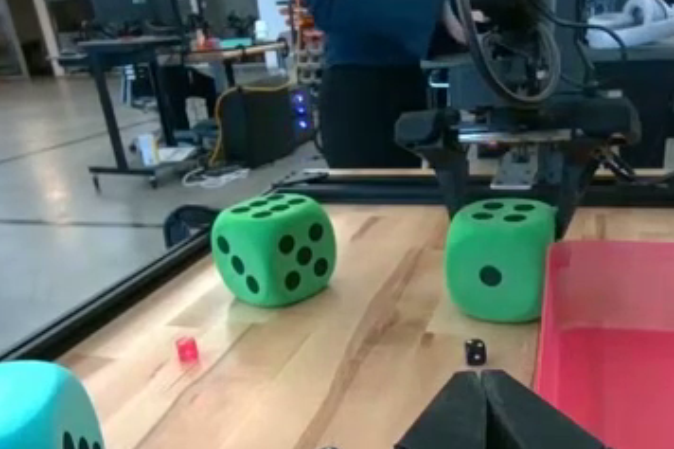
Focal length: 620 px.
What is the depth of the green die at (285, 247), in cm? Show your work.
Real size ≈ 10.5 cm
Opposite edges: (216, 265), (334, 236)
Size in the image = √((334 - 216)² + (265 - 236)²) = 122 px
Depth = focal length · real size / size in the image = 620 · 10.5 / 122 = 53.4 cm
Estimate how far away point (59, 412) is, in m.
0.28
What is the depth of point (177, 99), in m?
4.59
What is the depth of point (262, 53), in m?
4.93
